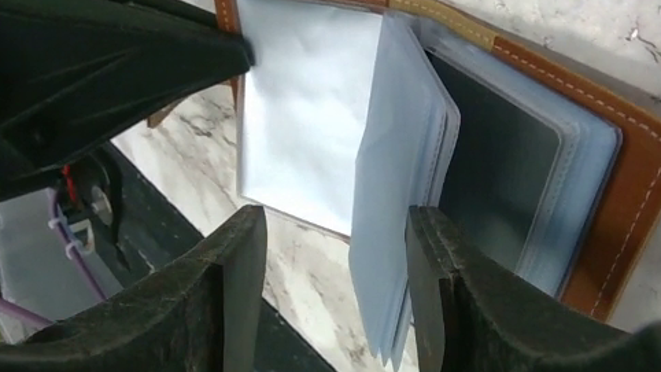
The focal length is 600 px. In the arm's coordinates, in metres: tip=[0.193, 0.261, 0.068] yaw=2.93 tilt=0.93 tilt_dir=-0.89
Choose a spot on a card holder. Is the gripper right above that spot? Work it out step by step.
Card holder: at (653, 151)
Spot straight below the gripper: (393, 191)
Error right in the picture ≈ 0.057 m
Error up in the picture ≈ 0.020 m
Picture right, in the arm's axes = (cos(yaw), sin(yaw)) = (cos(2.93), sin(2.93)) = (-0.978, 0.210)
Picture up, in the arm's axes = (-sin(yaw), cos(yaw)) = (-0.210, -0.978)
Move = error right × picture right + error up × picture up = 0.057 × (-0.978, 0.210) + 0.020 × (-0.210, -0.978) = (-0.060, -0.008) m
Target = tip + move = (0.193, 0.261) + (-0.060, -0.008) = (0.133, 0.253) m
Length of the move = √((-0.060)² + (-0.008)²) = 0.061 m
Lined up (within 0.02 m)? 0.061 ≥ 0.02, so no
